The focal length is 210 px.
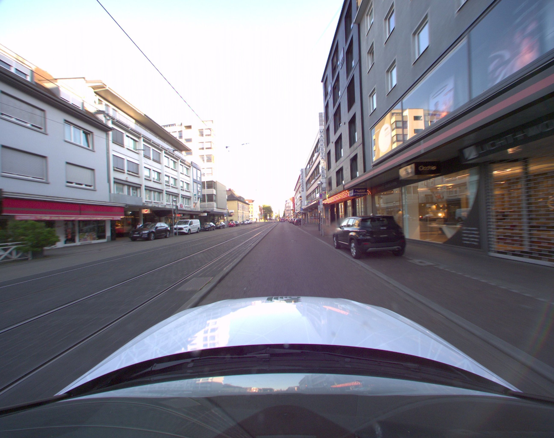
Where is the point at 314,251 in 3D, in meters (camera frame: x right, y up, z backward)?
(1.53, -1.50, -9.35)

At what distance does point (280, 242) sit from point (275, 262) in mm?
5943

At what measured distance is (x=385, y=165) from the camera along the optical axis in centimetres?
960

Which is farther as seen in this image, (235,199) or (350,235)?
(235,199)

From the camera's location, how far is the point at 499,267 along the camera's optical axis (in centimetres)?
533

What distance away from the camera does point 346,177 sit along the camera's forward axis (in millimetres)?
20310

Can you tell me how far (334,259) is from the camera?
24.6 ft

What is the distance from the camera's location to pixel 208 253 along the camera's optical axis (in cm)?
909

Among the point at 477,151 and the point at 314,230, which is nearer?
the point at 477,151

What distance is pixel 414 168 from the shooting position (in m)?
7.92

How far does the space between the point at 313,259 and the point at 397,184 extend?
757 centimetres

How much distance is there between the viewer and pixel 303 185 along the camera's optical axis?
55.1 m

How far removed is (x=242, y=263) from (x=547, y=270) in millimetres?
7871

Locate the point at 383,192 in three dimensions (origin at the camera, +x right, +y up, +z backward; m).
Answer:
(7.48, 1.84, -15.09)

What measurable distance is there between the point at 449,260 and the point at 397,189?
7.64m

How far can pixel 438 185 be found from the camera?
11.9m

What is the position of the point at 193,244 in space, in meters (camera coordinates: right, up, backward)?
(-5.54, -1.67, -13.20)

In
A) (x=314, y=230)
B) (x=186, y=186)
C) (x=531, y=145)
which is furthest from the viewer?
(x=186, y=186)

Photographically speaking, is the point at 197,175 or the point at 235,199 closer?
the point at 197,175

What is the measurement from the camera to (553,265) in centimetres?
502

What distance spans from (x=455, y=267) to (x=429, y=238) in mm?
6111

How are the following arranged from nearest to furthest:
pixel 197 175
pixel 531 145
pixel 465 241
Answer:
pixel 531 145, pixel 465 241, pixel 197 175

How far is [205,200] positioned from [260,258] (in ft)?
165
